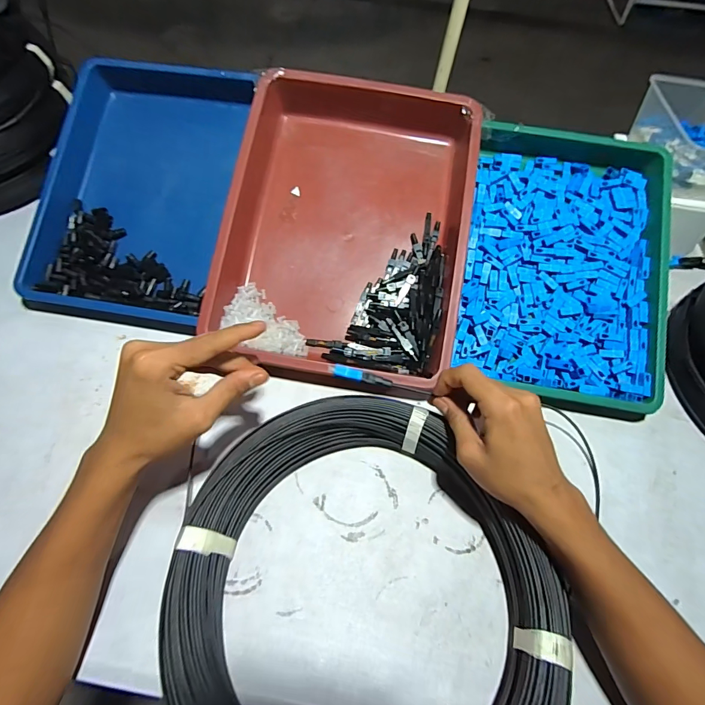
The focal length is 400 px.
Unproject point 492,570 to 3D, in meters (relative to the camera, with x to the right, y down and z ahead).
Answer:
(0.123, 0.192, 0.355)

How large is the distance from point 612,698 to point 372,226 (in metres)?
0.49

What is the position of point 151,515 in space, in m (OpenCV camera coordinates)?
(-0.178, 0.145, 0.358)

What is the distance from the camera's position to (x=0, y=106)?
474mm

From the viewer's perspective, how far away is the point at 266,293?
1.569ft

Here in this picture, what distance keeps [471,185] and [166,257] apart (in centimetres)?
37.1

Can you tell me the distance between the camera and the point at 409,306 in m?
0.47

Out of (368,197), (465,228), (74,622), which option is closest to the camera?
(74,622)

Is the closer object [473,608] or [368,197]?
[473,608]

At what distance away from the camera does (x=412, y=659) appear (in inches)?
12.41

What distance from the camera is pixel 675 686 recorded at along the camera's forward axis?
25.6 cm

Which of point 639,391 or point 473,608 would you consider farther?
point 639,391

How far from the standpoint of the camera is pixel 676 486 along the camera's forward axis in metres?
0.41

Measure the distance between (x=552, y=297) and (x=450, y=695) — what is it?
0.39 meters

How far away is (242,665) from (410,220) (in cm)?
46.7

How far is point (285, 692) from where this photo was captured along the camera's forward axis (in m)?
0.30

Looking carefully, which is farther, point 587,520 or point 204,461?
point 204,461

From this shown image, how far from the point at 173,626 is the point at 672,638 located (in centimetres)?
32.8

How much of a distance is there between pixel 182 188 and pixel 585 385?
53.3 centimetres

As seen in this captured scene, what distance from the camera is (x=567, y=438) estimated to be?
0.43 meters

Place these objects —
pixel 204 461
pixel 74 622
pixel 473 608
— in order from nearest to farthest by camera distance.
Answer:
1. pixel 74 622
2. pixel 473 608
3. pixel 204 461

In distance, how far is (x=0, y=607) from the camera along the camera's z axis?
0.26m

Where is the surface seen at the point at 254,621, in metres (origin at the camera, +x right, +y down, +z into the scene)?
(-0.078, 0.214, 0.321)
